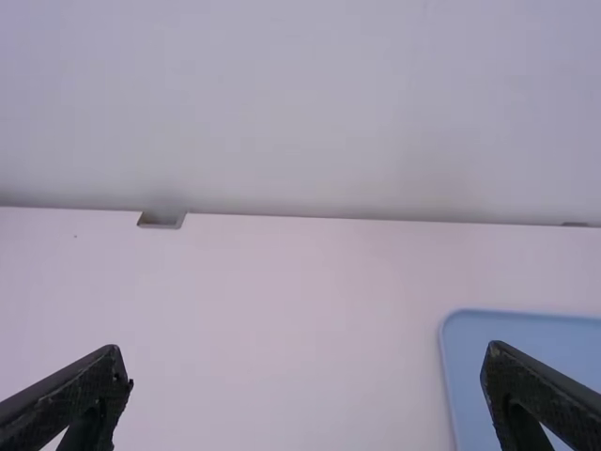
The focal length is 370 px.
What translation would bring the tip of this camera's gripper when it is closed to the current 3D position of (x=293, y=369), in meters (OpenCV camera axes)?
(-0.009, 0.107, 0.277)

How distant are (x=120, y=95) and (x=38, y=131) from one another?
0.465ft

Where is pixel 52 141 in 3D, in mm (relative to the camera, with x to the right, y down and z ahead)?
(-334, -118, 488)

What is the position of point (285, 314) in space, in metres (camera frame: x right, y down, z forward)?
(-0.019, 0.095, 0.414)

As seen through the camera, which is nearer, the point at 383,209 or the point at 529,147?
the point at 529,147

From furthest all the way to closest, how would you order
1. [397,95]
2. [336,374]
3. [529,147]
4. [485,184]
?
[485,184] > [529,147] > [397,95] > [336,374]

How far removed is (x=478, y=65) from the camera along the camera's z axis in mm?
377

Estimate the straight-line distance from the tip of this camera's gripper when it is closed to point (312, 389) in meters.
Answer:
0.290

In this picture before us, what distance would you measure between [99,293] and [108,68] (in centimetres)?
26.1

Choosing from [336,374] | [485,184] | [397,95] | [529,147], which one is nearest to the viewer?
[336,374]

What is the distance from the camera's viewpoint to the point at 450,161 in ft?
1.522

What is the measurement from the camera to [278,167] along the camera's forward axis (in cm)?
49.3

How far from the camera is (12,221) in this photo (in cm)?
52.7

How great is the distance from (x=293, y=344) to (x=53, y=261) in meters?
0.334

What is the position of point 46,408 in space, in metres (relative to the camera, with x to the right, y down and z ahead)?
(-0.047, 0.033, 0.067)

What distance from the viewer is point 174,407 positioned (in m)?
0.351

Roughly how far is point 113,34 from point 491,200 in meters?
0.502

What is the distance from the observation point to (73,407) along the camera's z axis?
75 mm

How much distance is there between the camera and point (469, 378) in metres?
0.357

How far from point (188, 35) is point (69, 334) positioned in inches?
13.67

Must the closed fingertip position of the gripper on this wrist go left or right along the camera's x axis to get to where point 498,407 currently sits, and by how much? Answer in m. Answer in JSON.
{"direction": "right", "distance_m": 0.046}

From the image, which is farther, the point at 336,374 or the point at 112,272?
the point at 112,272

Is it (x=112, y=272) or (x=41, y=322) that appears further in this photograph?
(x=112, y=272)

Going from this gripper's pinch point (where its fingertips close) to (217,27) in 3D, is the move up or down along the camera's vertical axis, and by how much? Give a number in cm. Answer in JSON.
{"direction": "up", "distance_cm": 23.9}

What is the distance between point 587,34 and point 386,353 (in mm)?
366

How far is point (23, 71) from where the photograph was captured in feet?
1.379

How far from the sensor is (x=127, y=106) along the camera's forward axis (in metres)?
0.442
